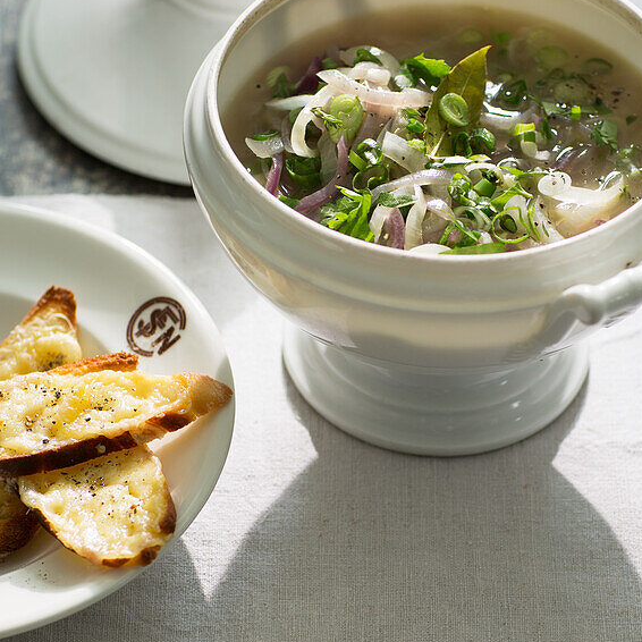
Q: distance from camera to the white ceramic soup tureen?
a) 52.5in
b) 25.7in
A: b) 25.7in
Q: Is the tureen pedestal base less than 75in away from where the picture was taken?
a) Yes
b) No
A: a) Yes
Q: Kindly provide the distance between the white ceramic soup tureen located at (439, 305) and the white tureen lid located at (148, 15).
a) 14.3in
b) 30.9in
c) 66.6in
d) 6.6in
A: a) 14.3in
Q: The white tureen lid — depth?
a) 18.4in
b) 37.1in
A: b) 37.1in
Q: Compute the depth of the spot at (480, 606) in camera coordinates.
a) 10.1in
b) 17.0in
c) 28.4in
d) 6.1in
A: c) 28.4in
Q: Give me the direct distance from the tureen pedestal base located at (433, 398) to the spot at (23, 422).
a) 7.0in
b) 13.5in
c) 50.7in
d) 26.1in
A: a) 7.0in
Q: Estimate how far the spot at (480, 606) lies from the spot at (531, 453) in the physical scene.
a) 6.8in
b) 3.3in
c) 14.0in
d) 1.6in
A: b) 3.3in
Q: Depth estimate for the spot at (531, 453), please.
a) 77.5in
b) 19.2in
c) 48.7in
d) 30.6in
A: d) 30.6in
